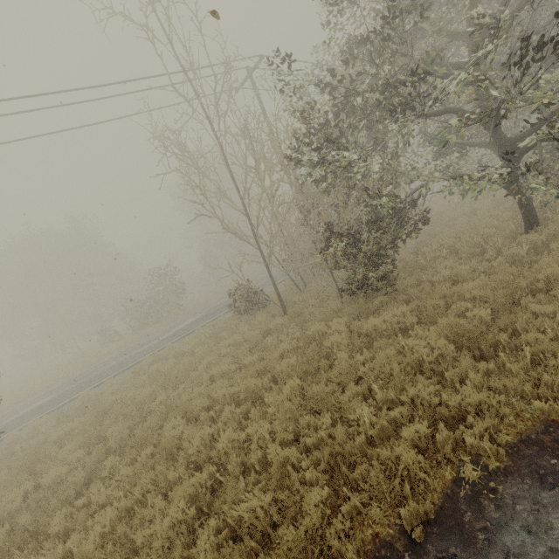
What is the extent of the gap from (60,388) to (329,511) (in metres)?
20.8

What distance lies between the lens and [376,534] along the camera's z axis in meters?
3.41

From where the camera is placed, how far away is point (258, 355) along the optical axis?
9.48 m

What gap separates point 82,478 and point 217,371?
4.16 meters

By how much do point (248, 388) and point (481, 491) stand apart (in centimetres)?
510

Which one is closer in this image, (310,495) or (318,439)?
(310,495)

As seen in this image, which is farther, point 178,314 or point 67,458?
point 178,314

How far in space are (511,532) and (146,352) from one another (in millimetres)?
18115

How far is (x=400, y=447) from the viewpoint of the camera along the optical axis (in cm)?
368

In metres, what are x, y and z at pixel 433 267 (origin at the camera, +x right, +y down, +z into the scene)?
(5.84, -0.45, 10.59)

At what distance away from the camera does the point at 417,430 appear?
161 inches

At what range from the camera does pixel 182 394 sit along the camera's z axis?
9.07m

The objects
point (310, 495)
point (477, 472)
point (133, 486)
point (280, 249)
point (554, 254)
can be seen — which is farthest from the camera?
point (280, 249)

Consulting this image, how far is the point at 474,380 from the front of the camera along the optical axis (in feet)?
14.7

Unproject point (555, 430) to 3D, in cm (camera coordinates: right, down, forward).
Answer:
(362, 198, 368)

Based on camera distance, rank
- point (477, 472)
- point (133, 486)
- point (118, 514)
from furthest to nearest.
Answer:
point (133, 486) → point (118, 514) → point (477, 472)

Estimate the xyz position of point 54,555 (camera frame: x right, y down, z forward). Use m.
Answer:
(-3.83, 4.69, 4.76)

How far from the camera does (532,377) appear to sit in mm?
4219

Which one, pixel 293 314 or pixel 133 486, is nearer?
pixel 133 486

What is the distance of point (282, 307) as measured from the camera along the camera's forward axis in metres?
12.6

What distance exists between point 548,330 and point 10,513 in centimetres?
1264
